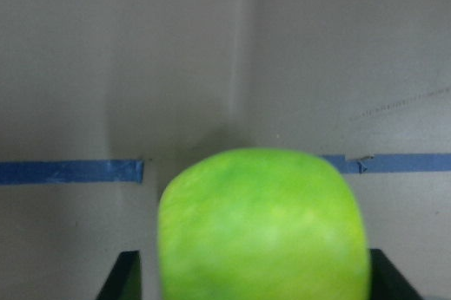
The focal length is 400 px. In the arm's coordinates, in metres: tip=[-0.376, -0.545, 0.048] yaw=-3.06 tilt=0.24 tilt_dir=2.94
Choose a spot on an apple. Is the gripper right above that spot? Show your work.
Apple: pixel (263, 244)
Spot straight below the gripper: (248, 262)
Offset right in the picture ≈ 0.001 m
Offset up in the picture ≈ 0.015 m
Picture right, in the arm's axes = (cos(yaw), sin(yaw)) = (cos(-3.06), sin(-3.06)) = (-0.997, -0.082)
Picture up, in the arm's axes = (-sin(yaw), cos(yaw)) = (0.082, -0.997)
Move = offset right × picture right + offset up × picture up = 0.001 × (-0.997, -0.082) + 0.015 × (0.082, -0.997) = (0.000, -0.015) m
New position = tip + move = (-0.376, -0.545) + (0.000, -0.015) = (-0.376, -0.560) m
Length of the move = √(0.000² + (-0.015)²) = 0.015 m
Lined up (within 0.02 m)? 0.015 < 0.02, so yes
